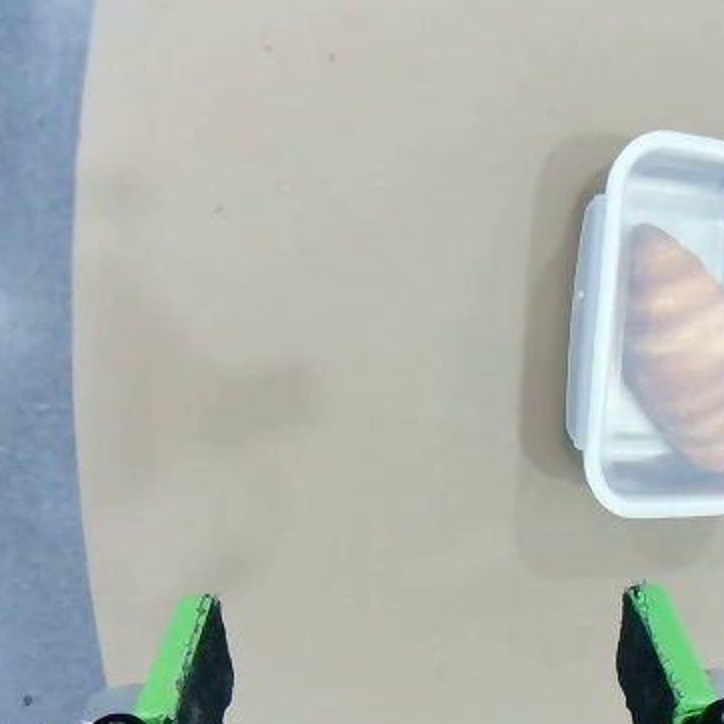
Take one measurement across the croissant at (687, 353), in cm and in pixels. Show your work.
Real size ≈ 12.1 cm
Edge pixels: (681, 455), (693, 253)
Apparent size = sqrt((693 - 681)^2 + (455 - 253)^2) = 202 px
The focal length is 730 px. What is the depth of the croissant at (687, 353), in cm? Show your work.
Distance from the camera = focal length * real size / apparent size = 730 * 12.1 / 202 = 43.7 cm
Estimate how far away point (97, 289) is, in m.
0.343
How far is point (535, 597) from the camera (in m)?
0.430
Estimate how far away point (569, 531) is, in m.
0.425
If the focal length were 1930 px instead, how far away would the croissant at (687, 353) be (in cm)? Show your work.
Distance from the camera = focal length * real size / apparent size = 1930 * 12.1 / 202 = 115.6 cm
